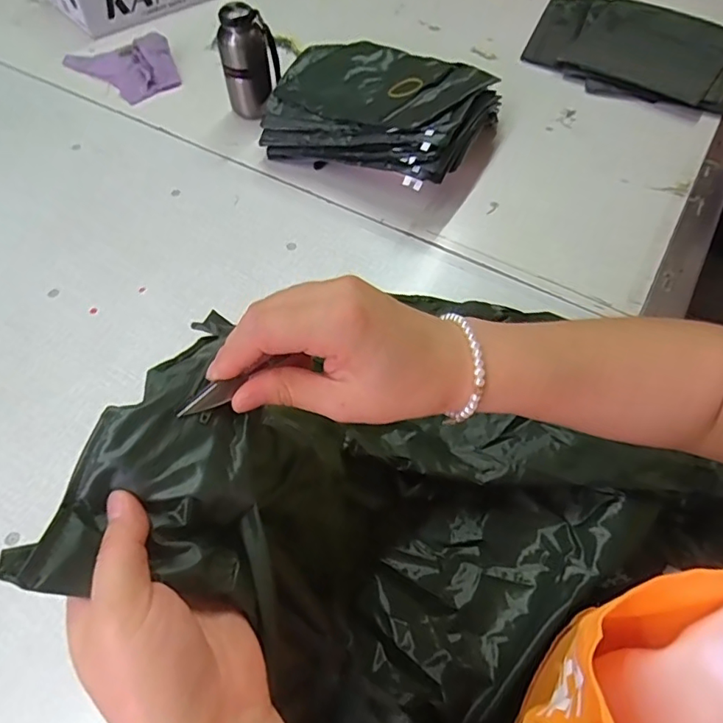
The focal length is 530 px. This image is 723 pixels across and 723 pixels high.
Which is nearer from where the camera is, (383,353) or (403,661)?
(383,353)

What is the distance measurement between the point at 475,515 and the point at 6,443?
52.2cm

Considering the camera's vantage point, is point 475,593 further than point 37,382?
No

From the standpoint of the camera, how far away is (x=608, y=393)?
0.291 meters

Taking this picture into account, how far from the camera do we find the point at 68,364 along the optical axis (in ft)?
2.133

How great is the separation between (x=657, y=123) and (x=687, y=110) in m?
0.072

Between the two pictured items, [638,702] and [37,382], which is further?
[37,382]

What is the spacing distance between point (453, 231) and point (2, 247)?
2.143 feet

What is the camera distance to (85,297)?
2.347 feet

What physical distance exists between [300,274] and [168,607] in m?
0.562

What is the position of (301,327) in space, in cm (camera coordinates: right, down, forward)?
(-2.6, -1.5, 22.8)

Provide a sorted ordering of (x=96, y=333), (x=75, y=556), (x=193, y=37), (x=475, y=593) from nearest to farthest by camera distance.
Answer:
(x=75, y=556), (x=475, y=593), (x=96, y=333), (x=193, y=37)

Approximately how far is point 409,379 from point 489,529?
0.352 metres

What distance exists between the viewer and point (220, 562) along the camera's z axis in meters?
0.238

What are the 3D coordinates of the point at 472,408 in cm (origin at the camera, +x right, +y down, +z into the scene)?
(5.6, 2.3, 26.6)

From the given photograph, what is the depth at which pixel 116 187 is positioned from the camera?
2.738ft

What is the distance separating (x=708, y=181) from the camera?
85.6cm

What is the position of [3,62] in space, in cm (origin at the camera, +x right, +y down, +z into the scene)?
(-69.7, -58.1, 103.5)

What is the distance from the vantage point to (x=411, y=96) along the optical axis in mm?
837

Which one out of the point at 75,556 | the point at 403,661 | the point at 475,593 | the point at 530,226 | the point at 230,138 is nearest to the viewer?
the point at 75,556

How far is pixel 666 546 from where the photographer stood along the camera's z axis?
935 millimetres

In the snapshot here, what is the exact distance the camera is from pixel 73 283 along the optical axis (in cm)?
72.7

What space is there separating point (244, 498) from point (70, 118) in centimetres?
95.7
